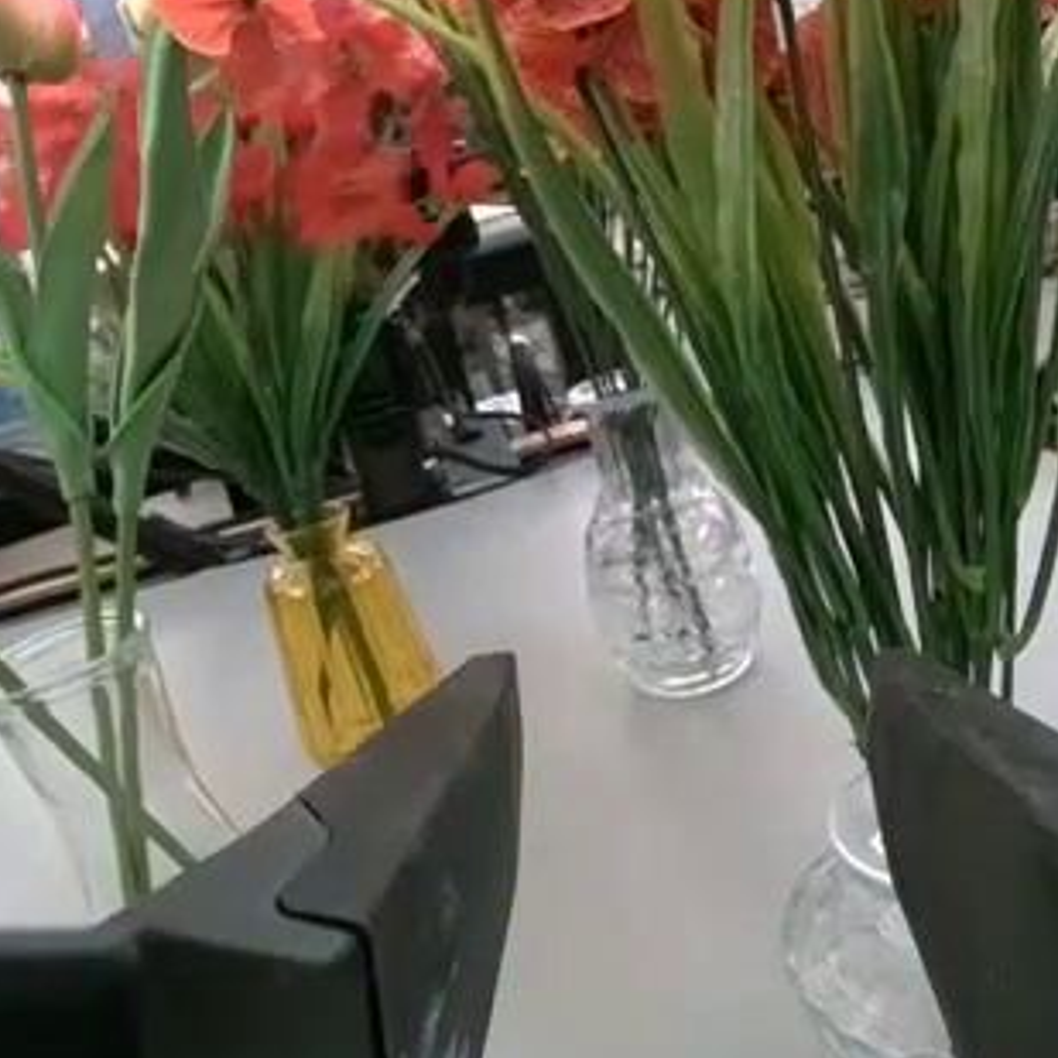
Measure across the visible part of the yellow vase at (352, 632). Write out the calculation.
Real size ≈ 5.9 cm
Edge pixels: (281, 653), (413, 616)
Size in the image = √((413 - 281)² + (653 - 616)²) = 137 px
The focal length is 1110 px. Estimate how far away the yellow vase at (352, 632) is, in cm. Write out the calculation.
Depth = focal length × real size / size in the image = 1110 × 5.9 / 137 = 47.8 cm
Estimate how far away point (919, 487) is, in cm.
19.7
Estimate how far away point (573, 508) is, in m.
0.705
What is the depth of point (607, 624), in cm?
48.6
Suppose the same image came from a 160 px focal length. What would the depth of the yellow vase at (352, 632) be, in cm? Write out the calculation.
Depth = focal length × real size / size in the image = 160 × 5.9 / 137 = 6.9 cm
